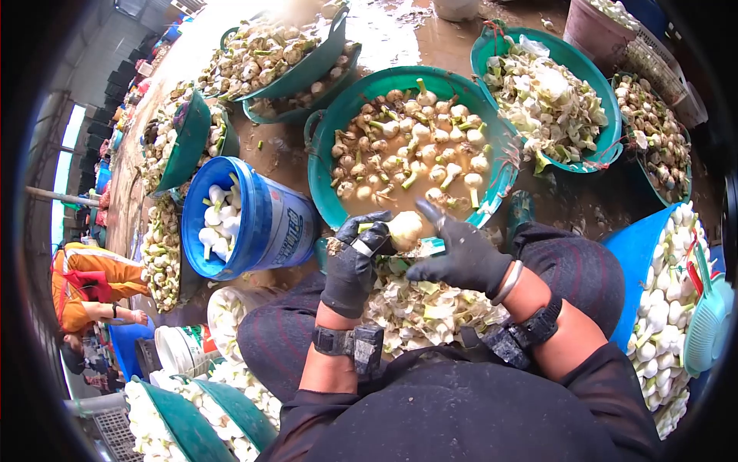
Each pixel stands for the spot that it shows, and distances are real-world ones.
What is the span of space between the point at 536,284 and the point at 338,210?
0.55 m

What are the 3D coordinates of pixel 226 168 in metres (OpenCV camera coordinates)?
(-0.454, -0.180, 0.570)

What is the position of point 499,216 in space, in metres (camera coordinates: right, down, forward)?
(0.355, -0.041, 0.652)

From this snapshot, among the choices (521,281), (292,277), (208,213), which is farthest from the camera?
(292,277)

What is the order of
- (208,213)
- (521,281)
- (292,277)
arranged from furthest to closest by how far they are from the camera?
(292,277) > (208,213) > (521,281)

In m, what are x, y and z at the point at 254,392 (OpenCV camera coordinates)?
(-0.447, 0.569, 0.595)

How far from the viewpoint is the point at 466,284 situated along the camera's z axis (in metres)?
0.25

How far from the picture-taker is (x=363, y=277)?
0.28 m

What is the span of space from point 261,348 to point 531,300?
39.3 centimetres

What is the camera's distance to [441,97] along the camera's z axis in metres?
0.65

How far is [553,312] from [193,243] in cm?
82.3

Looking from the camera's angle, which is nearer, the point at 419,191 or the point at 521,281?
the point at 521,281

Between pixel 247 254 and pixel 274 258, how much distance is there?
0.12 meters

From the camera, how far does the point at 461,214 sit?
58.7 cm

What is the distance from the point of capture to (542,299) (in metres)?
0.20

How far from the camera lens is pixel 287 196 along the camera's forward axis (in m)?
0.64

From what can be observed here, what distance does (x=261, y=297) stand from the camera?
675 mm

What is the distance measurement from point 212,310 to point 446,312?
2.422ft

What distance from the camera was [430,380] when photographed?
0.27 m

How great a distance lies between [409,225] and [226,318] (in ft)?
2.23

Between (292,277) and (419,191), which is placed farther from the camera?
(292,277)

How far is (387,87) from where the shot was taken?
0.67 metres

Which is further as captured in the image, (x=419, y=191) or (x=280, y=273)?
(x=280, y=273)
